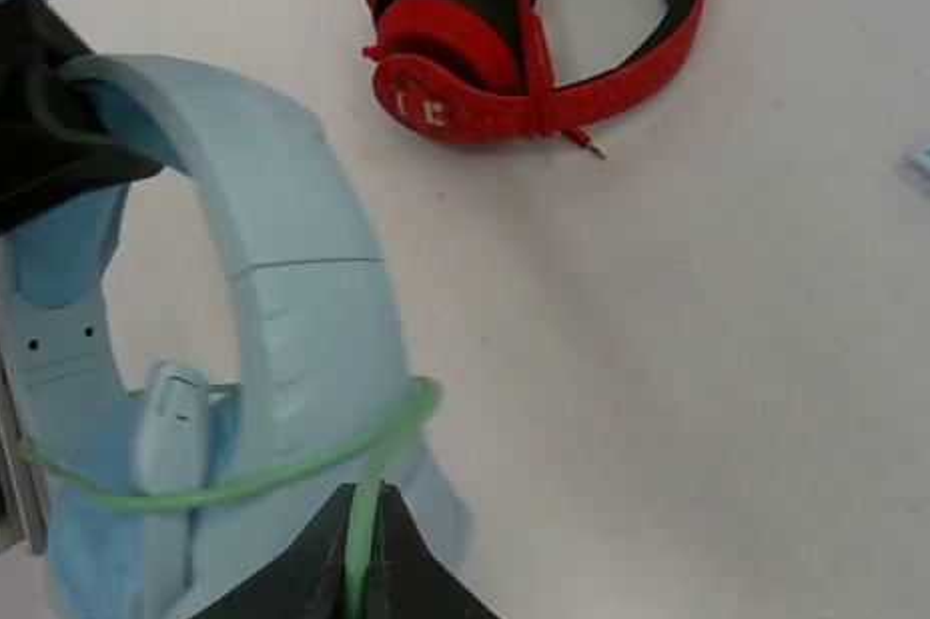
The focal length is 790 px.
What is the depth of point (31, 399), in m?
0.28
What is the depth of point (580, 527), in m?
0.38
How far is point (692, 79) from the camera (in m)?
0.43
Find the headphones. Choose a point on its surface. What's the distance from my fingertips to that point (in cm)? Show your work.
Where the fingertips would meet: at (368, 500), depth ≈ 14.9 cm
Headphones: at (461, 51), depth ≈ 38.7 cm
Ahead = object depth - fingertip depth = 38.7 - 14.9 = 23.8 cm
Right of the fingertips ≈ 3.6 cm
Down from the fingertips ≈ -19.6 cm
Distance = √(ahead² + right² + down²) = √(23.8² + 3.6² + (-19.6)²) = 31.0 cm
